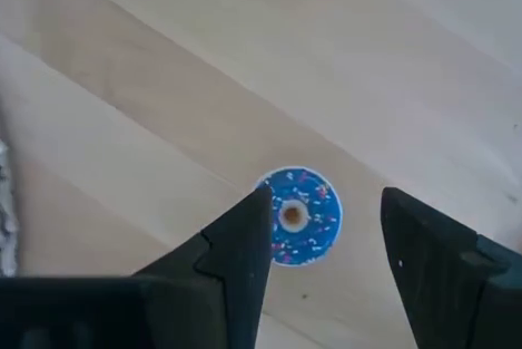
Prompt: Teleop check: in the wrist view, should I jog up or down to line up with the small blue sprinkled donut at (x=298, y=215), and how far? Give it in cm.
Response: 3.9 centimetres down

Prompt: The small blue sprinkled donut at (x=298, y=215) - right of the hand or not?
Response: Nope

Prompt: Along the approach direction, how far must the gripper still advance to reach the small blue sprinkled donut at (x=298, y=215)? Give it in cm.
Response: 5.9 centimetres

